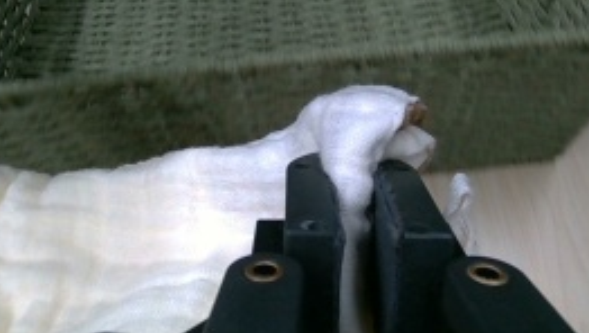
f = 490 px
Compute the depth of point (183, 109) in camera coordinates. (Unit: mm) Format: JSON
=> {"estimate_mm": 230}
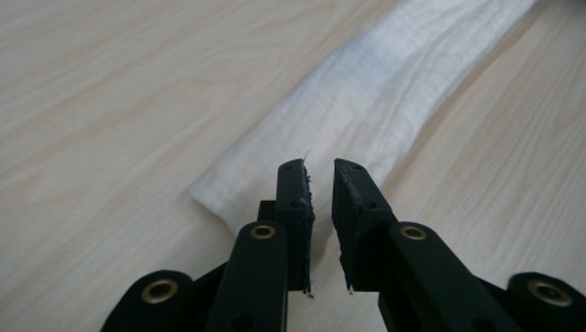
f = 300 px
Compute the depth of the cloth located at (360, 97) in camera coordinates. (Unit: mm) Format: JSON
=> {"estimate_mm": 179}
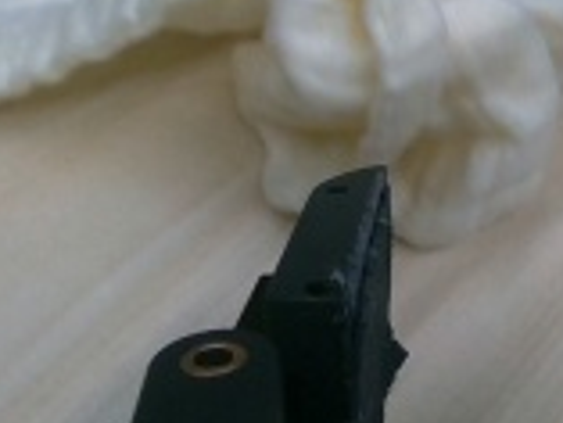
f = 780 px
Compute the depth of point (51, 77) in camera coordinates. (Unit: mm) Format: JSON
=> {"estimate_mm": 180}
